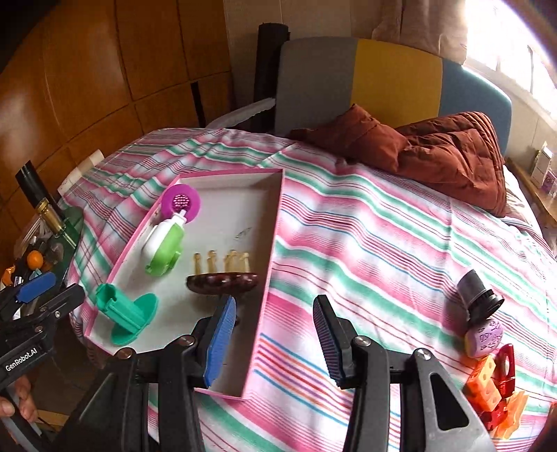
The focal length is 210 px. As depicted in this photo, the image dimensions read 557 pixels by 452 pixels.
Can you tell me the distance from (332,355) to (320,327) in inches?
1.01

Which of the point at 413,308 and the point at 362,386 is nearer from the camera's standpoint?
the point at 362,386

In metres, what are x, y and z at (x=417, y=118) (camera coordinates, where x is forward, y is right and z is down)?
(0.591, 0.562, -0.488)

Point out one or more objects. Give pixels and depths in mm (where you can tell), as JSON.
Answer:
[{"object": "rust-red quilt", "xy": [453, 146]}, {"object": "pink tray", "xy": [273, 240], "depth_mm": 212}, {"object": "gray cap", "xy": [476, 292]}, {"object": "purple funnel-shaped toy", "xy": [181, 205], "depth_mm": 279}, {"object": "purple egg", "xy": [484, 337]}, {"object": "striped bedspread", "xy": [383, 236], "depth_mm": 249}]

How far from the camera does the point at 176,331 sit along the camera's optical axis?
0.183m

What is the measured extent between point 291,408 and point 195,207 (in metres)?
0.266

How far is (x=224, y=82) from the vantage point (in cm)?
106.9

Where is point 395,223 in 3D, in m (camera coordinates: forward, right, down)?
(0.264, 0.170, -0.028)

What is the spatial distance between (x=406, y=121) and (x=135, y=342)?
3.277ft

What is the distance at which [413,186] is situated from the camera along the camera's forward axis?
320mm

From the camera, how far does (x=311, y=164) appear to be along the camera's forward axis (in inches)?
14.46

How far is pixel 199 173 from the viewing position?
33.1 cm

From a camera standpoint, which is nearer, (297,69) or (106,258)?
(106,258)

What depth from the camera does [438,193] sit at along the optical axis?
1.014 feet

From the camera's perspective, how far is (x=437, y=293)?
189 mm

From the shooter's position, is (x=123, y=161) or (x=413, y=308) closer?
(x=413, y=308)

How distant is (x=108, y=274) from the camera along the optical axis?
0.769ft

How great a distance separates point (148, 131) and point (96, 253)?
2.895ft
